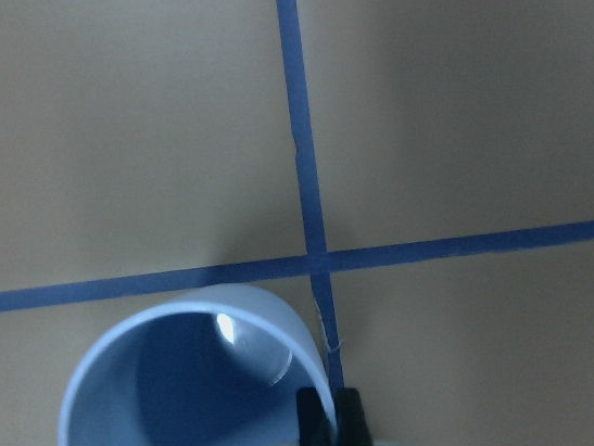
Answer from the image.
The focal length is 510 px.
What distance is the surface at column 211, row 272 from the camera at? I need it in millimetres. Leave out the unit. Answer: 256
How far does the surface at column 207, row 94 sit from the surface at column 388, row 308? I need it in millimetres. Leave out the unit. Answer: 139
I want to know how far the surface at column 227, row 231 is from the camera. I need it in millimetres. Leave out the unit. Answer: 252
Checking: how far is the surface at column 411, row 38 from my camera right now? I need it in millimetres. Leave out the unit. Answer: 250
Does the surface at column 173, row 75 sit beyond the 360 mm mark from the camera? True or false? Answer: False.
